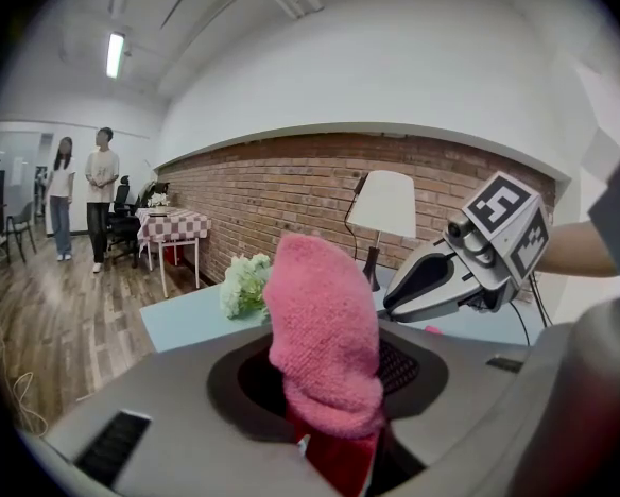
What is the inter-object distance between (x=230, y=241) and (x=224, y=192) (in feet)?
1.43

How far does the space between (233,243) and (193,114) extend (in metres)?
1.71

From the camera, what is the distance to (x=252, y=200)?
1116 millimetres

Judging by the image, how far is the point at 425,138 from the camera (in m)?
0.56

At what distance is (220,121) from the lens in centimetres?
104.7

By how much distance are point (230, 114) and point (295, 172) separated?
2.685ft

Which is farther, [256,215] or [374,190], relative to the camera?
[256,215]

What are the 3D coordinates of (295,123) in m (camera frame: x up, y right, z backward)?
(0.674, -0.086, -0.730)

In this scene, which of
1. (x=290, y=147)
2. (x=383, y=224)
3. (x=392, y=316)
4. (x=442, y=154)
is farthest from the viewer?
(x=290, y=147)

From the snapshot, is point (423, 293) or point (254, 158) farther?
point (254, 158)

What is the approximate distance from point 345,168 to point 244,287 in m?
0.76

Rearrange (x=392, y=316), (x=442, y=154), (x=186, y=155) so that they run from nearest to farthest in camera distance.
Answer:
1. (x=392, y=316)
2. (x=442, y=154)
3. (x=186, y=155)

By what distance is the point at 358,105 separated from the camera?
22.30 inches

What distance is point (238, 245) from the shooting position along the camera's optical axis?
4.071ft

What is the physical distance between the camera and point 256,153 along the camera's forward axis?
41.61 inches

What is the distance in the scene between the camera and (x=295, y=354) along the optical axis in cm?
6.4

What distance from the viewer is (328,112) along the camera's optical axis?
63.7cm

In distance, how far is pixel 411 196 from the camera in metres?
0.38

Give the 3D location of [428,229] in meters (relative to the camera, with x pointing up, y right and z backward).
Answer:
(0.082, 0.544, -0.627)

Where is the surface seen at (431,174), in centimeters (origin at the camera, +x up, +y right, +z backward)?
(34.1, 56.0, -58.3)

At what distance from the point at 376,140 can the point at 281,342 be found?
92.0 cm

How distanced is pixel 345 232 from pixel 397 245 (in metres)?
0.27
